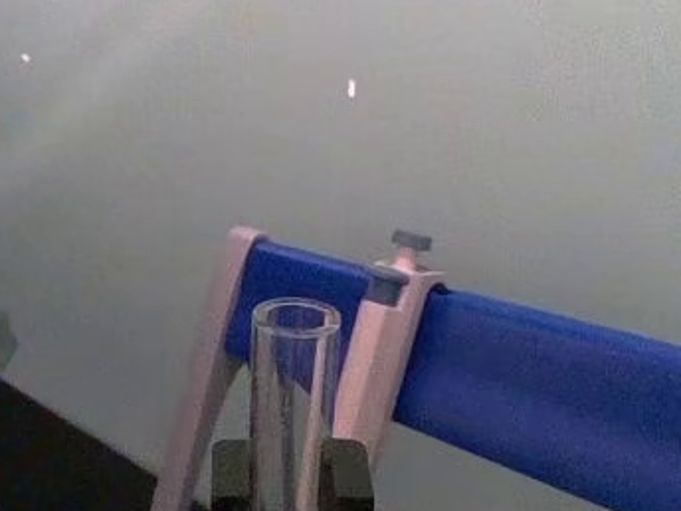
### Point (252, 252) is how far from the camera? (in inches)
around 17.9 inches

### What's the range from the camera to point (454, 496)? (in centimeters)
around 51.4 centimeters

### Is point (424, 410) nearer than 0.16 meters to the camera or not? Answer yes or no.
no

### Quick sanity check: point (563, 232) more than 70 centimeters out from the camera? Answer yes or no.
no

